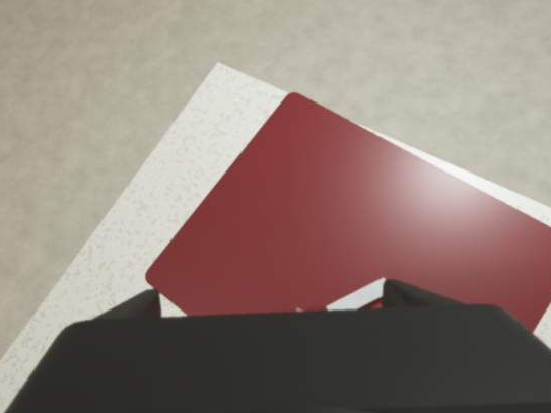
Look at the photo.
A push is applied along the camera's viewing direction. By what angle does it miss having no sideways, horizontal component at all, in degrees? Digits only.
22

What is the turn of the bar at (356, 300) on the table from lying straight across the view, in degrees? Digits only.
27

